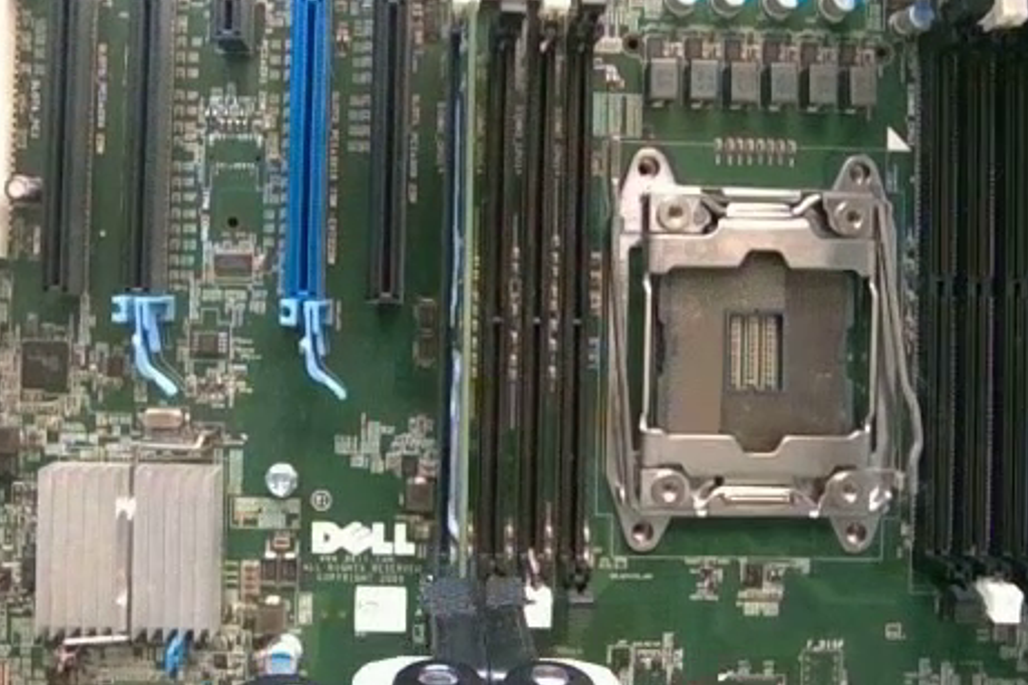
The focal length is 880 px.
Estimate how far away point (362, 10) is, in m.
0.230
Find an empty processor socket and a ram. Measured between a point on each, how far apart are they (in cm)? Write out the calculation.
Empty processor socket: pixel (750, 340), depth ≈ 22.7 cm
Ram: pixel (453, 295), depth ≈ 22.5 cm
Offset across the image ≈ 7.8 cm
Depth offset = 22.7 − 22.5 = 0.2 cm
Total distance = √(offset across the image² + depth offset²) = √(7.8² + 0.2²) = 7.8 cm
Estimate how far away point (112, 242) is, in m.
0.227
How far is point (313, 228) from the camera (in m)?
0.221
